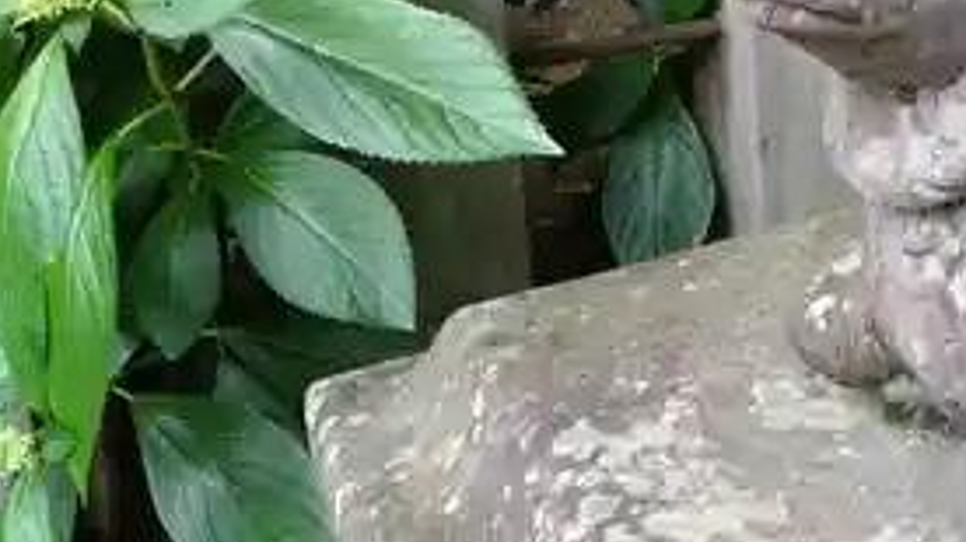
Depth of the green leaf at 379,75 from the viewer?
(A) 28 cm (B) 129 cm (C) 60 cm (D) 13 cm
B
What's the depth to the spot at pixel 432,64?
(A) 129 cm (B) 240 cm
A
The spot at pixel 722,131 closer than 90 cm to the lens?
(A) Yes (B) No
B
Next: the spot at pixel 383,134 or the spot at pixel 694,159, which is closer to the camera?
(A) the spot at pixel 383,134 (B) the spot at pixel 694,159
A
